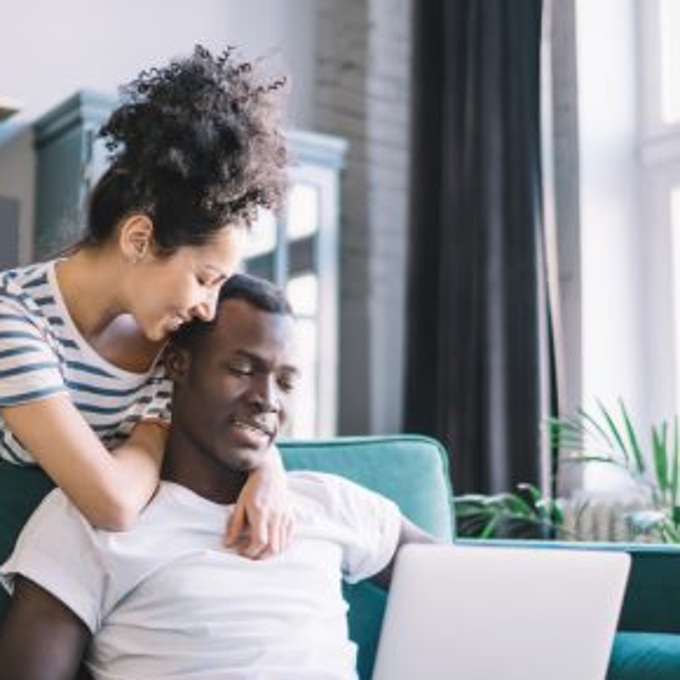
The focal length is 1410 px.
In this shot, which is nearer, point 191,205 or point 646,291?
point 191,205

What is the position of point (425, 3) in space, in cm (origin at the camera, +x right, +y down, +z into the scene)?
(25, -97, 413)

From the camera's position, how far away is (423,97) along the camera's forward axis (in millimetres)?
4078

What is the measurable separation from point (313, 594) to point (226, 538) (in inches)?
4.6

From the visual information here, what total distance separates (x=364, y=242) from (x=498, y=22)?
0.76 meters

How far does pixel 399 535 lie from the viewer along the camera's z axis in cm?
173

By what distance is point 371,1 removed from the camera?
431 centimetres

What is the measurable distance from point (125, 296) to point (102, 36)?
7.91 ft

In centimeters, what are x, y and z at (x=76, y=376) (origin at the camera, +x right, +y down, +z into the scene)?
(-31, 4, 166)

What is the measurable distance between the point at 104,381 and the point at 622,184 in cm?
243

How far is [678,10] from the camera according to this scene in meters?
3.88

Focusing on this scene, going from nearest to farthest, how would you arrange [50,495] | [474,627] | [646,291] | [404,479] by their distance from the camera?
1. [474,627]
2. [50,495]
3. [404,479]
4. [646,291]

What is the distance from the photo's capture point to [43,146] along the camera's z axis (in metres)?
3.74

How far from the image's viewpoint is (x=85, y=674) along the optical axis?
59.0 inches

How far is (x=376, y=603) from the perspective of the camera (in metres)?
1.83

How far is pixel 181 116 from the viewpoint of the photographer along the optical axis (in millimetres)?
1702

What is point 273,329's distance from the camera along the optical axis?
161 cm

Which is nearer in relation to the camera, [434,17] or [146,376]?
[146,376]

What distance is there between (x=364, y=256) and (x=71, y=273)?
252 centimetres

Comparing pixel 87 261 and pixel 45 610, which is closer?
pixel 45 610

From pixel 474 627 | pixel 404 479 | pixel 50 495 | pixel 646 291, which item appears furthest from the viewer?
pixel 646 291

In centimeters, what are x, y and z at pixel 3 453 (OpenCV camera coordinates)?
(-39, 13, 163)

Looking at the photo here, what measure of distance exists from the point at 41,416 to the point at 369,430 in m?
2.67
